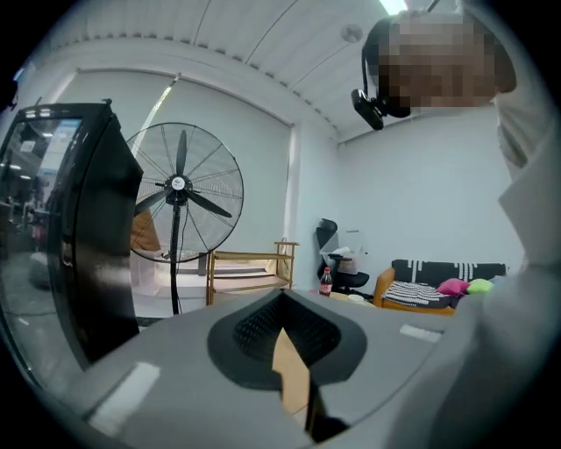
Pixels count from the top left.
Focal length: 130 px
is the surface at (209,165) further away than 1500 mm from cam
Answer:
No.
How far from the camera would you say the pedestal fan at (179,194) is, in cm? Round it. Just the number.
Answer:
56
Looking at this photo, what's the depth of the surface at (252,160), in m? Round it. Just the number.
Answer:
1.43
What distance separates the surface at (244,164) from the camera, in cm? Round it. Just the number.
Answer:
137
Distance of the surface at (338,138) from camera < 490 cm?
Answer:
Yes.
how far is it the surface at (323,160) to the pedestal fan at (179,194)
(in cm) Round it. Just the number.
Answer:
197
